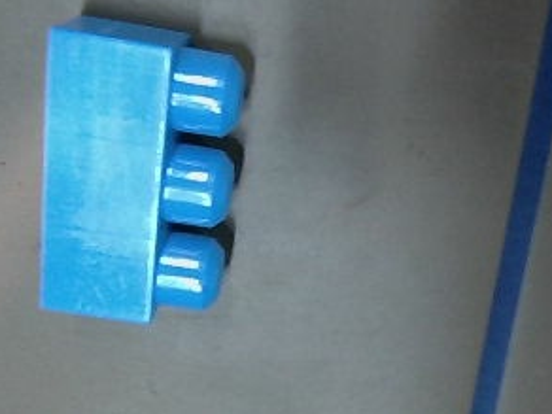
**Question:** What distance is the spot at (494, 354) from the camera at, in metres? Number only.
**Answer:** 0.323

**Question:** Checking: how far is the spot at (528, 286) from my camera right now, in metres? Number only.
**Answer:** 0.313

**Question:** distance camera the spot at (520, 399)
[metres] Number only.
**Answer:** 0.329

